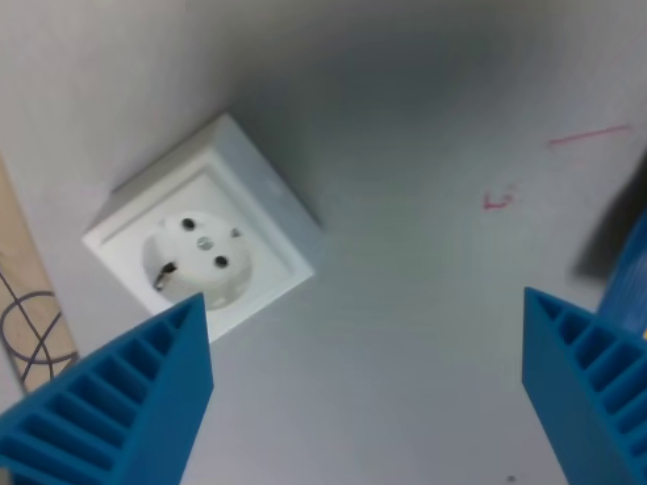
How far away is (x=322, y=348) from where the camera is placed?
36.4 cm

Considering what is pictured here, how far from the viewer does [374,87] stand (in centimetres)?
31.6

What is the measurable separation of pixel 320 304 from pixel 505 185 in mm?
96

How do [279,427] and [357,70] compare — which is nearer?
[357,70]

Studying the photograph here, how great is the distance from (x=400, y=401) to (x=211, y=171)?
157 mm

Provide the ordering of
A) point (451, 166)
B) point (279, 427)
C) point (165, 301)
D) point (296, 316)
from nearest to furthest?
point (165, 301), point (451, 166), point (296, 316), point (279, 427)

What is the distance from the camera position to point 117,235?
0.289 m

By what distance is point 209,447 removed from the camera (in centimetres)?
38.7

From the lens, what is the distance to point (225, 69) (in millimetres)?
315

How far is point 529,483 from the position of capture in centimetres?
39.0

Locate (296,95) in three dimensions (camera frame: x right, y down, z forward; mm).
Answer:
(-11, -58, 318)

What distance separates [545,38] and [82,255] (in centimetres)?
21.0

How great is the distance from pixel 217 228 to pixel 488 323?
0.437 feet

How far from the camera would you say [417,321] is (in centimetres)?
35.7

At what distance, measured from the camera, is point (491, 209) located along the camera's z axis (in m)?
0.334

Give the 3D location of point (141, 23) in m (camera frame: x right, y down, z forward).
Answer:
(-0.069, -0.083, 0.309)

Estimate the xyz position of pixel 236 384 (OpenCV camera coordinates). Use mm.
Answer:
(-41, 66, 372)

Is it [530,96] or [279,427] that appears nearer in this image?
[530,96]

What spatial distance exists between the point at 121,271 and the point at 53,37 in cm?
9.5

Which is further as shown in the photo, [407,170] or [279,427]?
[279,427]

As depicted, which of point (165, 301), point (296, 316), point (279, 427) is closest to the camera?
point (165, 301)

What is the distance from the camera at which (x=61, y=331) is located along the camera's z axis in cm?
36.4

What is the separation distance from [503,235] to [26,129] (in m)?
0.199
